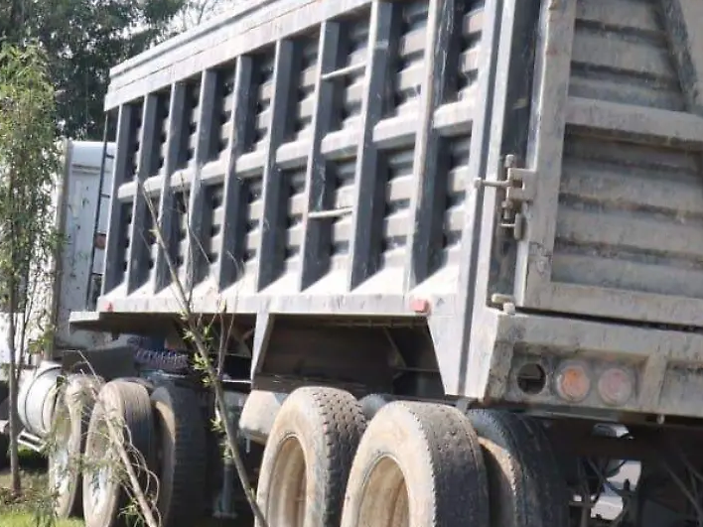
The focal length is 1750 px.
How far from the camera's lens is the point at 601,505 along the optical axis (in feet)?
30.7

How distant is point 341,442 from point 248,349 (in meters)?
2.34

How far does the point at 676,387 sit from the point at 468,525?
971 mm

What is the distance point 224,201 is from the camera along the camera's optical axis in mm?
9992

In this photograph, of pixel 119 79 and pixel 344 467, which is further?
pixel 119 79

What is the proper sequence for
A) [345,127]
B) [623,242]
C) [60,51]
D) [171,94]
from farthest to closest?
[60,51] > [171,94] > [345,127] > [623,242]

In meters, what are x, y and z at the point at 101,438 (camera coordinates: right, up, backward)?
(-1.64, -1.14, -11.55)

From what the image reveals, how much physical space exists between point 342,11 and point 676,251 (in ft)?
7.58

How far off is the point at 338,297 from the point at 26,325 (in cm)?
688

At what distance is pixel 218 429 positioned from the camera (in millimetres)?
9929

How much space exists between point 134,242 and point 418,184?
5.15m

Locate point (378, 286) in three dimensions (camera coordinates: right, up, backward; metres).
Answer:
(0.12, -0.10, -7.81)

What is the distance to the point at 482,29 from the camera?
23.2ft

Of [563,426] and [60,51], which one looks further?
[60,51]

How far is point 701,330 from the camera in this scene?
6.88 metres

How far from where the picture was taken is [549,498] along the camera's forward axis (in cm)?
695

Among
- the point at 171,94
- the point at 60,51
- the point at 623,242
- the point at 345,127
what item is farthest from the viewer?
the point at 60,51

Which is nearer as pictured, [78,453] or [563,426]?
[563,426]

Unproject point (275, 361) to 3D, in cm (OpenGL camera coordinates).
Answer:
(-41, -53, -943)

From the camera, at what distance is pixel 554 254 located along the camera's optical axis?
6719 millimetres

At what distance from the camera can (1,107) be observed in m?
14.0

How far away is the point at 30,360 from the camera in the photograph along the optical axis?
14.9 metres

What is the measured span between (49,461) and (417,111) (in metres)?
6.46
